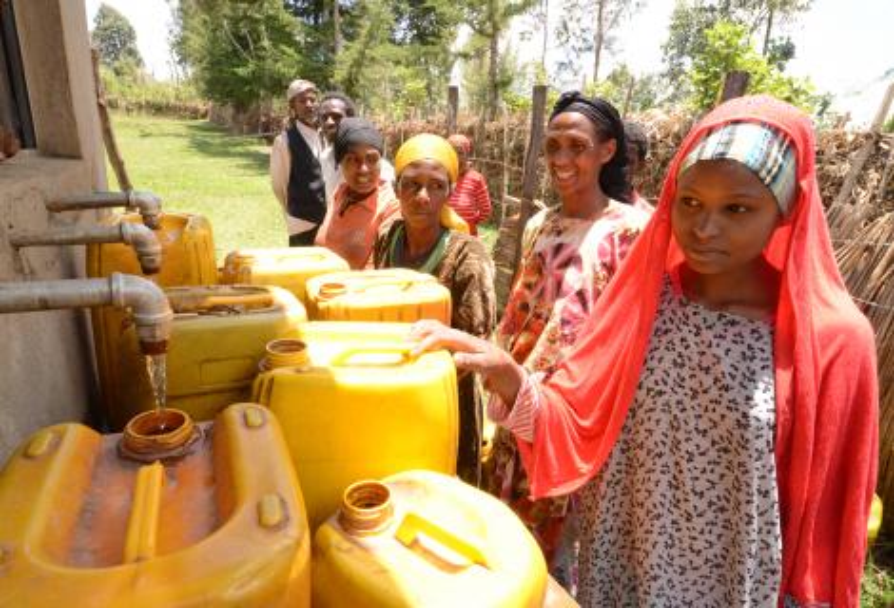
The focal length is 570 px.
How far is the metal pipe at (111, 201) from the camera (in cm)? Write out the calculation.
Opposite edges: (46, 201), (160, 220)
Real size ≈ 27.9 cm
Size in pixels = √((160 − 46)² + (220 − 201)²) = 116 px
Distance = focal length × real size / size in pixels = 570 × 27.9 / 116 = 137.1 cm
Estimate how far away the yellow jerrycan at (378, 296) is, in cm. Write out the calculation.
Opposite edges: (306, 292), (450, 297)
Real size ≈ 39.8 cm
Size in pixels = √((450 − 306)² + (297 − 292)²) = 144 px
Distance = focal length × real size / size in pixels = 570 × 39.8 / 144 = 157.5 cm
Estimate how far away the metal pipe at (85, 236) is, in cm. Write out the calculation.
Opposite edges: (12, 234), (161, 265)
Real size ≈ 29.3 cm
Size in pixels = √((161 − 12)² + (265 − 234)²) = 152 px
Distance = focal length × real size / size in pixels = 570 × 29.3 / 152 = 109.9 cm
